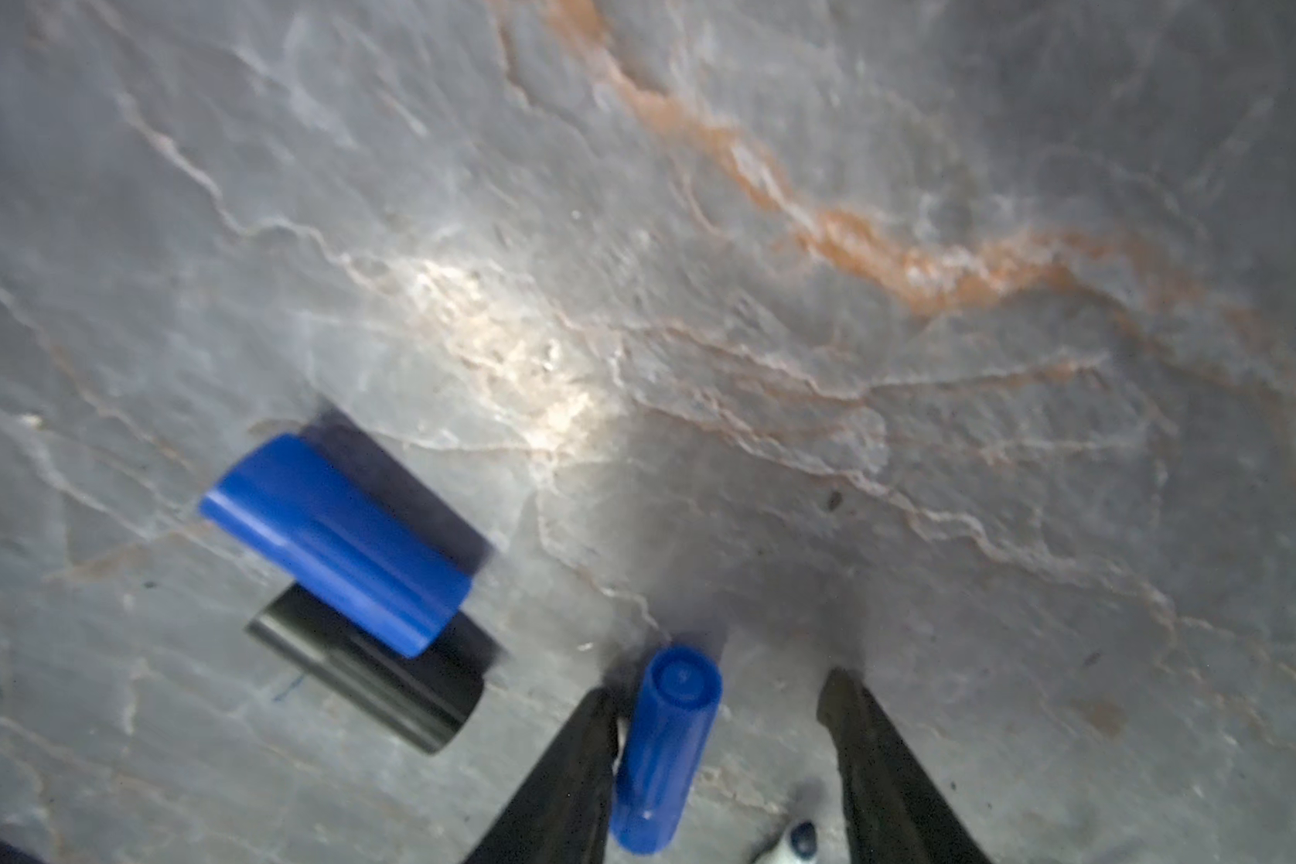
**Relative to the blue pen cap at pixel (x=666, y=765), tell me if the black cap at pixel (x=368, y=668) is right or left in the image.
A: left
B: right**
A

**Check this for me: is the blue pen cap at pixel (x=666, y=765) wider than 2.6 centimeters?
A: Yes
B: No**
B

